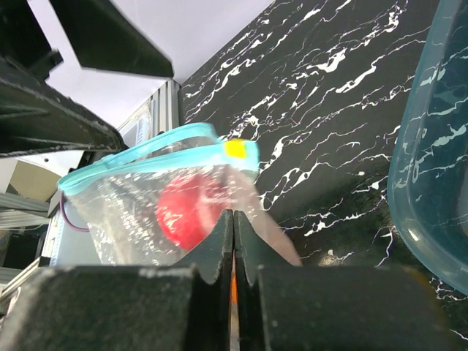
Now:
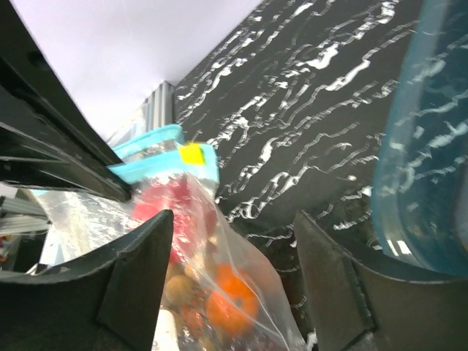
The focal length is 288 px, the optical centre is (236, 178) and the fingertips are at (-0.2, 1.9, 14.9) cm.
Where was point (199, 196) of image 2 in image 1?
[240, 186]
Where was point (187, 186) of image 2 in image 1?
[228, 176]
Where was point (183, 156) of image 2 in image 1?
[226, 150]
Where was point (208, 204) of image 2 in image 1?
[248, 193]
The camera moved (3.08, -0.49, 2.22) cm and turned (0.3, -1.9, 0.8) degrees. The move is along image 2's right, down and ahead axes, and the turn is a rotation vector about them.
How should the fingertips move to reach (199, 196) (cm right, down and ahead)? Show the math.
Same point in image 1: (240, 186)
Lens distortion: small
Without the rotation = (240, 186) rotated by (-0.3, 1.9, -0.8) degrees = (250, 187)
Disparity in x = 250 - 199 = 51 px
Pixels from centre = 250 - 236 = 14 px
Depth = (focal length * move right - pixels from centre * move ahead) / disparity = (288 * 3.08 - 14 * 2.22) / 51 = (887.04 - 31.08) / 51 = 855.96 / 51 = 16.8 cm
Right of the camera = (x - centre x) * depth / focal length = (199 - 236) * 16.8 / 288 = -2.2 cm
Down from the camera = (y - centre y) * depth / focal length = (196 - 178) * 16.8 / 288 = 1.1 cm
From the fingertips = (right, down, depth) - fingertips = (-2.2, 1.1, 16.8) - (-0.2, 1.9, 14.9) = (-2.0, -0.8, 1.9) cm
Would closing now pinch that exact spot? no
